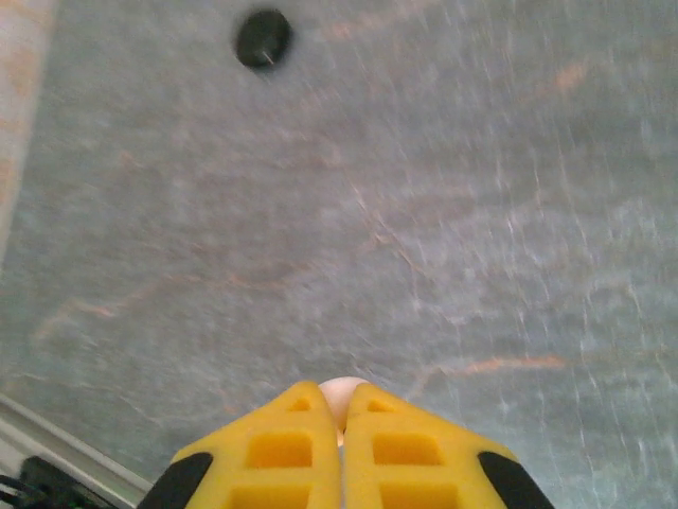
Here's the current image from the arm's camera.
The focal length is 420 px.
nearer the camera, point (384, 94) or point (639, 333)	point (639, 333)
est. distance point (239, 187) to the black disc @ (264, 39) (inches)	4.5
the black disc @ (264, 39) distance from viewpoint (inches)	12.5
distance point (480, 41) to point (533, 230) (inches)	5.1
